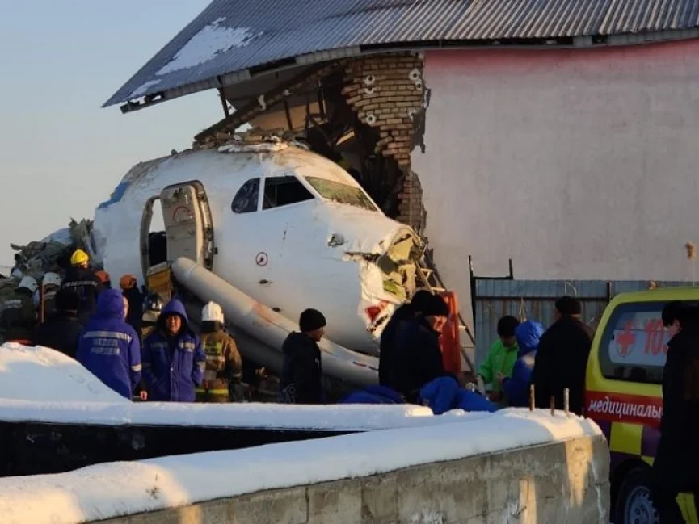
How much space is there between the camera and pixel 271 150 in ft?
57.7

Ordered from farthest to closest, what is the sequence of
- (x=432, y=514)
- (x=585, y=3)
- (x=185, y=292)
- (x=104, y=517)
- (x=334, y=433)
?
(x=585, y=3), (x=185, y=292), (x=334, y=433), (x=432, y=514), (x=104, y=517)

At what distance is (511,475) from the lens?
4332 millimetres

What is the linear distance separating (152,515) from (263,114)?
853 inches

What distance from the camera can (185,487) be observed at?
3.14 m

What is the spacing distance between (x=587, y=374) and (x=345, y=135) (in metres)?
15.0

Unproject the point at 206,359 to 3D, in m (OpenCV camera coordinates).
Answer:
(-1.22, 0.84, 11.21)

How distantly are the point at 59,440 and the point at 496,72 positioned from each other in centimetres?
1627

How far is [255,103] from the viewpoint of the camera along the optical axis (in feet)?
72.7

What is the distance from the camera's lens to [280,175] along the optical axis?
55.7 ft

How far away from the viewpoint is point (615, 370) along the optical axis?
8159mm

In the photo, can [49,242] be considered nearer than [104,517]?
No

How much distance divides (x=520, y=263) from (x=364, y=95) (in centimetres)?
357

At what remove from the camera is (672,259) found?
19427mm

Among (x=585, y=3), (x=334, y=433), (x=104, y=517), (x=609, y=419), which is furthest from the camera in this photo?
(x=585, y=3)

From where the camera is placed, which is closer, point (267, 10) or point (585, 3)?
point (585, 3)

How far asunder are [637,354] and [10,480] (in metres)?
5.73

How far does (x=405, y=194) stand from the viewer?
2051 centimetres

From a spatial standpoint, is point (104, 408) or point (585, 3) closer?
point (104, 408)

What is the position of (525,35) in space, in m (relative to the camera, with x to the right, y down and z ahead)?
(2.66, -3.43, 19.92)

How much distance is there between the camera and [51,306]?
665 inches

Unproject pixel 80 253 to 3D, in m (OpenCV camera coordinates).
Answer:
(-3.01, -0.09, 14.65)

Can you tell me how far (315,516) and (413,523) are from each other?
0.49 metres
